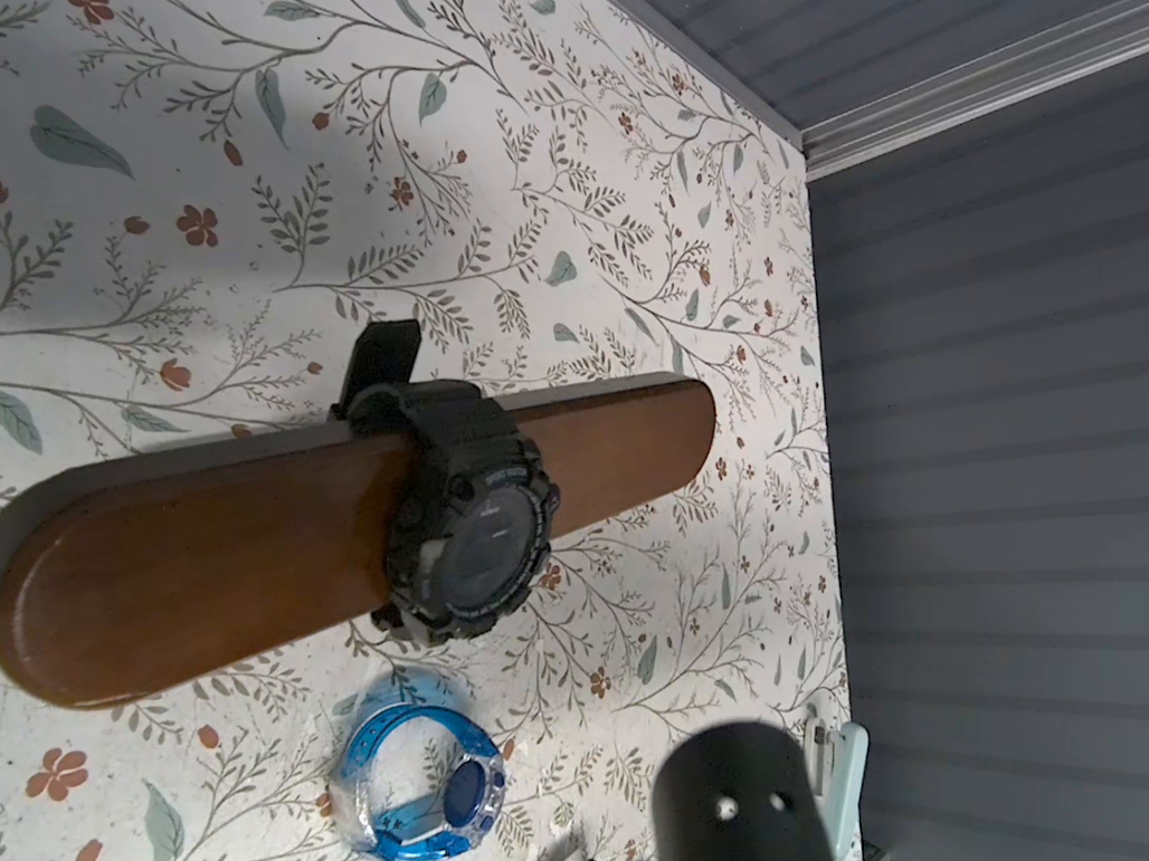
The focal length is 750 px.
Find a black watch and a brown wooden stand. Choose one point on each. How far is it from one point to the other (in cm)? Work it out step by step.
Black watch: at (477, 505), depth ≈ 19.4 cm
Brown wooden stand: at (172, 561), depth ≈ 15.3 cm
Difference in the image plane ≈ 5.4 cm
Depth difference = 19.4 − 15.3 = 4.1 cm
Distance = √(difference in the image plane² + depth difference²) = √(5.4² + 4.1²) = 6.8 cm
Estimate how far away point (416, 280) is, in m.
0.392
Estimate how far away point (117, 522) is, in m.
0.145
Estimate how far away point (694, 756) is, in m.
0.096
